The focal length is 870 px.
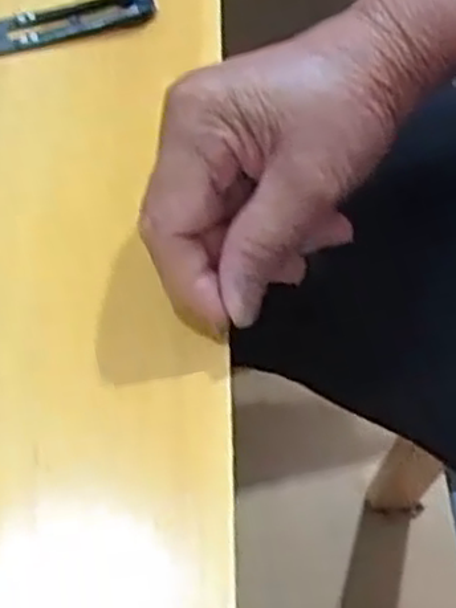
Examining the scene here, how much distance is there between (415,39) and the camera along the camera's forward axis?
30.5 cm

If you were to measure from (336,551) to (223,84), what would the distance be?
0.583 m

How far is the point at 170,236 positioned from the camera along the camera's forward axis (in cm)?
30.0

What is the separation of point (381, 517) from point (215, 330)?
507 millimetres

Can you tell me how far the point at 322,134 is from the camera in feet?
0.979

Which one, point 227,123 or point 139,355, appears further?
point 139,355

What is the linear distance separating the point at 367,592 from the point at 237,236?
530 millimetres

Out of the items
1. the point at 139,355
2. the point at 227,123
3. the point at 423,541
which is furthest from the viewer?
the point at 423,541

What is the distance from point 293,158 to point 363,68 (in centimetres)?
4.2

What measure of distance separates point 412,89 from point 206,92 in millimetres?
77

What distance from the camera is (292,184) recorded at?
0.297 m

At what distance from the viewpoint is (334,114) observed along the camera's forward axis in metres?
0.300

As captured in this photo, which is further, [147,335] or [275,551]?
[275,551]

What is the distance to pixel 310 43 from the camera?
313 mm

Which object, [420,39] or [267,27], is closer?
[420,39]

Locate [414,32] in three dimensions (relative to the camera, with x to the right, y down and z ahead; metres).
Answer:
(0.066, -0.097, 0.304)

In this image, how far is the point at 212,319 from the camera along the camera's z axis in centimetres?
31.7

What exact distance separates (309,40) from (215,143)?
0.060m

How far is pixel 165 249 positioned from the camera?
30.1 cm

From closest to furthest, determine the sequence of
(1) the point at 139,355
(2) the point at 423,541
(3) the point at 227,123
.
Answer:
(3) the point at 227,123 → (1) the point at 139,355 → (2) the point at 423,541

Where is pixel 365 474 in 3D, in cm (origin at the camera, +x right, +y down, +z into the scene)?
(12.2, 15.1, 80.2)

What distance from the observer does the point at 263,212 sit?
11.95 inches

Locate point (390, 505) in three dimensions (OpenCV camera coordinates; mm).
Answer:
(141, 173, 783)
